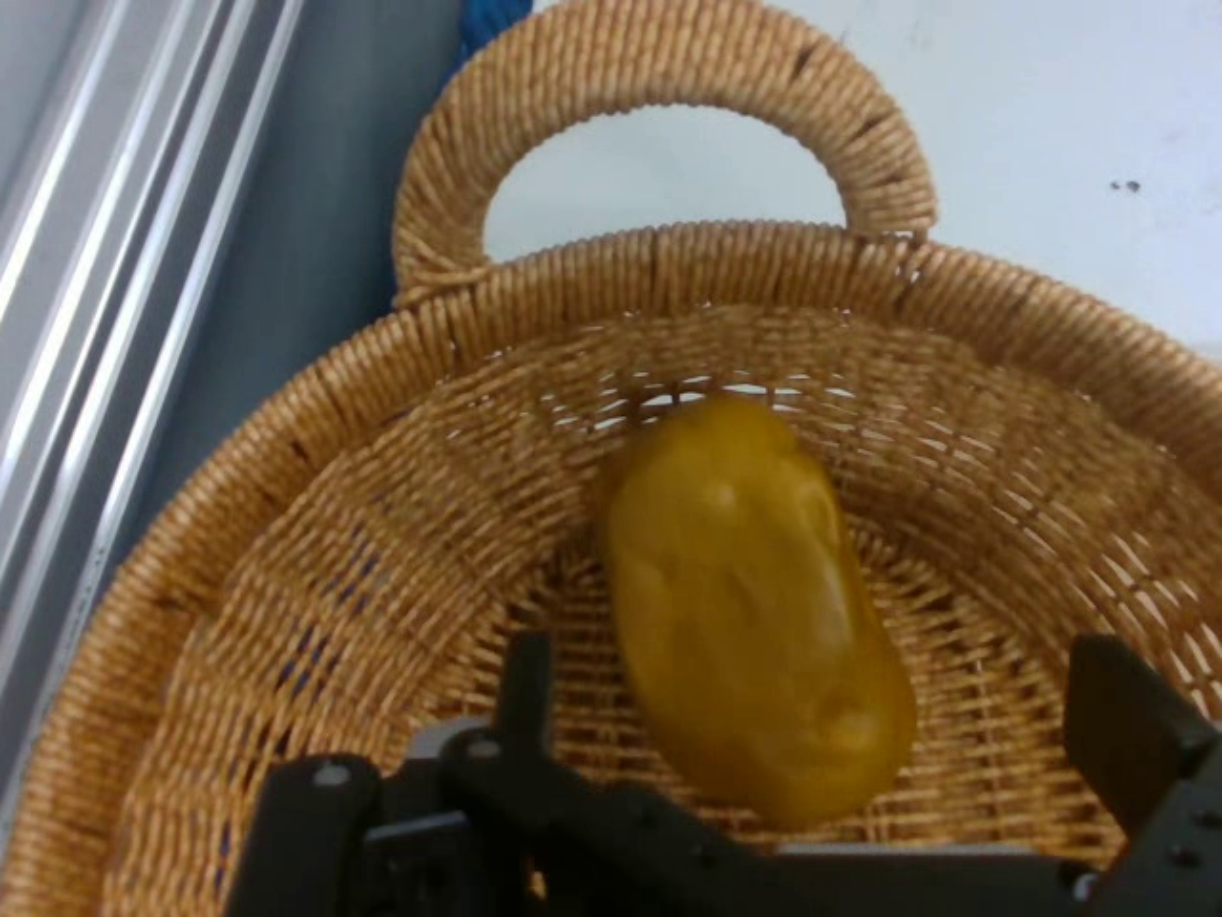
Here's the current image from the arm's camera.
[INFO] grip width for the potato: 50 mm
[INFO] the potato z-depth: 221 mm
[INFO] longest side of the potato: 86 mm
